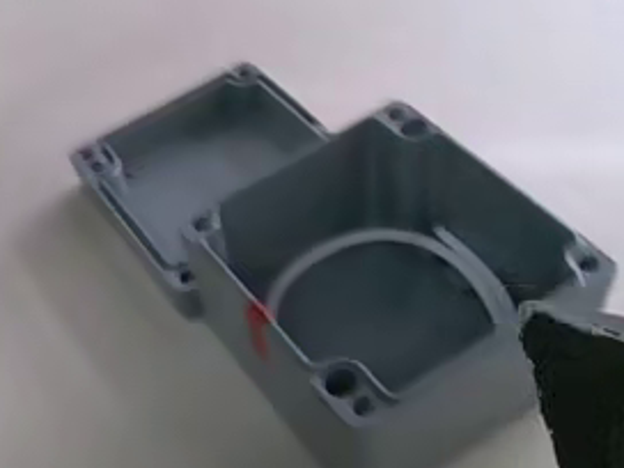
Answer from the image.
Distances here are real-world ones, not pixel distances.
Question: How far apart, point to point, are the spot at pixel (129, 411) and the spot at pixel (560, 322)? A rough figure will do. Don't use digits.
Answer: fifteen centimetres

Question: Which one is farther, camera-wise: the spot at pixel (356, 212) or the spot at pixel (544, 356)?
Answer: the spot at pixel (356, 212)

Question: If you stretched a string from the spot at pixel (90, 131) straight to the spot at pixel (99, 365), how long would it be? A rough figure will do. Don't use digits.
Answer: ten centimetres

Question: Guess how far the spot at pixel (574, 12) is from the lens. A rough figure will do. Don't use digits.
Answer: thirty-two centimetres

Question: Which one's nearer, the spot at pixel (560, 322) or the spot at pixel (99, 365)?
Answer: the spot at pixel (560, 322)

